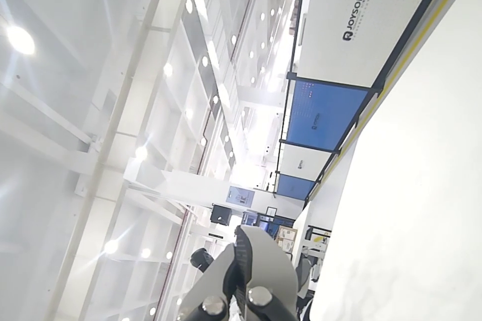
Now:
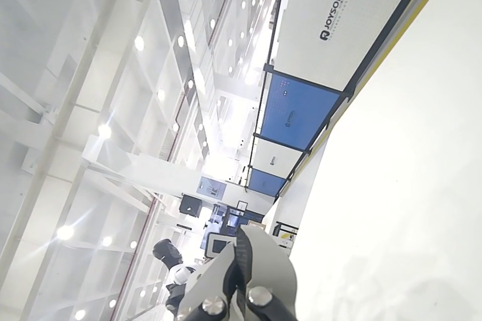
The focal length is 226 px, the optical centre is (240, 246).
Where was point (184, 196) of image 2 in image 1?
[214, 206]
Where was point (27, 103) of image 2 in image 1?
[78, 136]
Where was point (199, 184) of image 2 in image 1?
[228, 194]
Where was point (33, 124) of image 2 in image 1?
[83, 154]
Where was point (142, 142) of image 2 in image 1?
[174, 159]
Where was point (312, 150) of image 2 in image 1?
[342, 150]
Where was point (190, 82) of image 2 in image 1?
[215, 98]
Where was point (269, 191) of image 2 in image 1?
[298, 195]
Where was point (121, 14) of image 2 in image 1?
[152, 47]
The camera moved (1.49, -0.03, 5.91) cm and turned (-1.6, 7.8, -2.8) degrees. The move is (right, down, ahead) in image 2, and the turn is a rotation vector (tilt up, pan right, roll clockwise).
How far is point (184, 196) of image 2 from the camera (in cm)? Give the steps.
Same point in image 1: (214, 206)
Lens distortion: small
Without the rotation = (214, 206) rotated by (1.6, -7.8, 2.8) degrees = (184, 196)
Shift in x = 184 - 184 = 0 px, too small to triangulate
Estimated depth ≈ 599.1 cm
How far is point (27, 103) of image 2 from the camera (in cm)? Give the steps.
Same point in image 1: (78, 136)
Lens distortion: too large to triangulate
Estimated depth ≈ 490.4 cm
